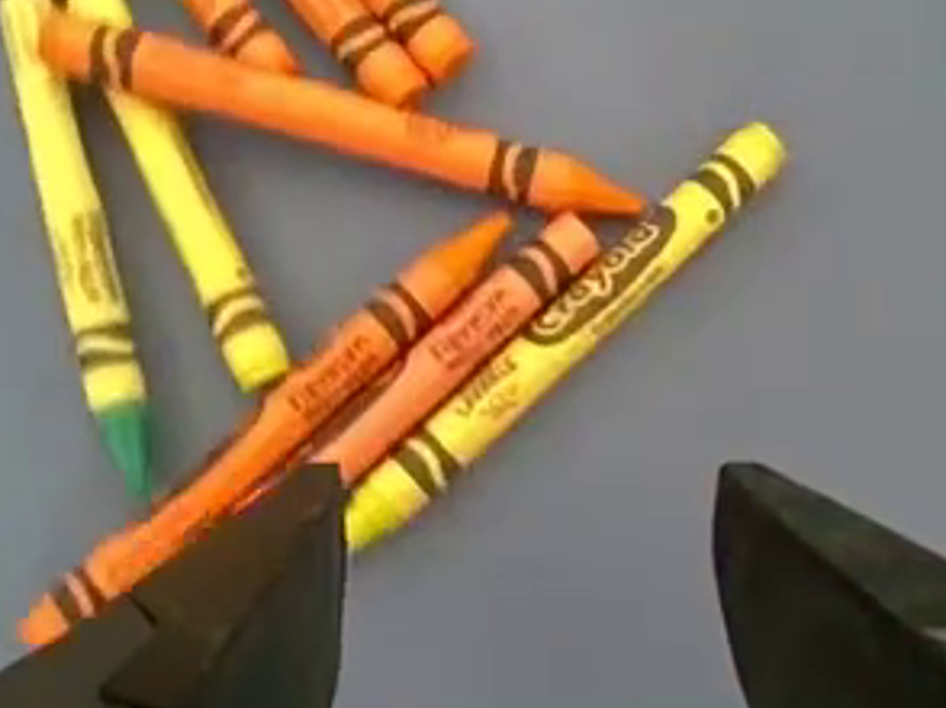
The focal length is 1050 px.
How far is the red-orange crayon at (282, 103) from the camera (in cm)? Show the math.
Real size ~ 9.4 cm
Edge pixels: (43, 35), (640, 206)
Apparent size = sqrt((640 - 43)**2 + (206 - 35)**2) = 621 px
Depth = focal length * real size / apparent size = 1050 * 9.4 / 621 = 15.9 cm
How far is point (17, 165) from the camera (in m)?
0.164
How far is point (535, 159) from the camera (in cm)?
15.8
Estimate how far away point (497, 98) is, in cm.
16.5
